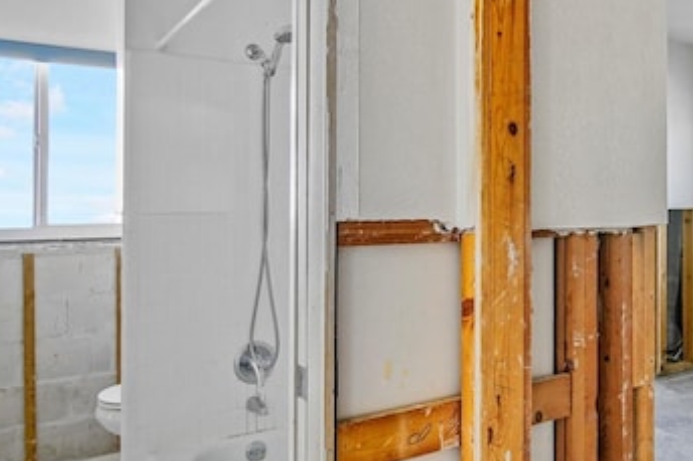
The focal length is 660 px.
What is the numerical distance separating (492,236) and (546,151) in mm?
268

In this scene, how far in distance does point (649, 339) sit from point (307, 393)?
95 centimetres

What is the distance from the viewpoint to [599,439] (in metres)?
1.60

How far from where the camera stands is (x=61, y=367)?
12.0 feet

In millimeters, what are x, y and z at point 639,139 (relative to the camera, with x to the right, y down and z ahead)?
(742, -229, 1567)

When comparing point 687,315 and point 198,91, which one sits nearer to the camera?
point 198,91

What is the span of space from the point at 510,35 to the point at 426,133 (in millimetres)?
275

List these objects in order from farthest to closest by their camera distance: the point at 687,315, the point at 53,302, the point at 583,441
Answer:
the point at 687,315 → the point at 53,302 → the point at 583,441

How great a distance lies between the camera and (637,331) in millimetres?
1612

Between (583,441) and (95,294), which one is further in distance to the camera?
(95,294)

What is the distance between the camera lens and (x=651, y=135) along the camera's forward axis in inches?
62.5

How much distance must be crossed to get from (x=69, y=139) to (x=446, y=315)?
3.14m

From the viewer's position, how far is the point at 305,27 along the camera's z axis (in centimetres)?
123

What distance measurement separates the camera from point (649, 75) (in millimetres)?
1579

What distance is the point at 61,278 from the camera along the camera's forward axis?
365 centimetres

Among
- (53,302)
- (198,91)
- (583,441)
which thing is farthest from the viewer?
(53,302)

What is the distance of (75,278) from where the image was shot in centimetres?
368

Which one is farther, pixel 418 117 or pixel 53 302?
pixel 53 302

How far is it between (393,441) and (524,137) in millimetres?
670

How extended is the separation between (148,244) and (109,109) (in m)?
1.48

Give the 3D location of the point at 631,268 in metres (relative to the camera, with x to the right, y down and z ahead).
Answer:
(0.72, 0.10, 1.58)

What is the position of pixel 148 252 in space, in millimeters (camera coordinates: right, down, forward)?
(-777, 84, 2794)

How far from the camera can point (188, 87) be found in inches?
110
